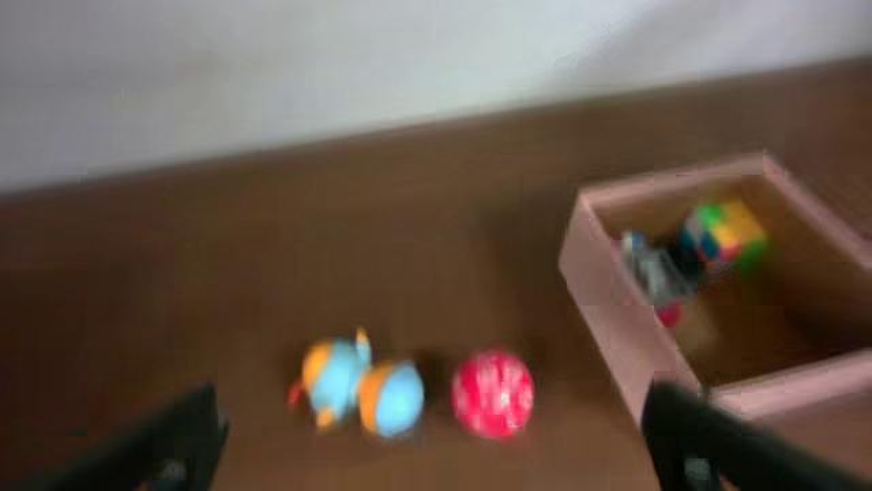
Q1. Suppose the fingers open to 4 centimeters. Is the red ball narrow enough to slip between them?
A1. No

Q2. Direction check: does moving the red ball to the box at pixel <767, 345> mean going left or right in the image?
A2. Right

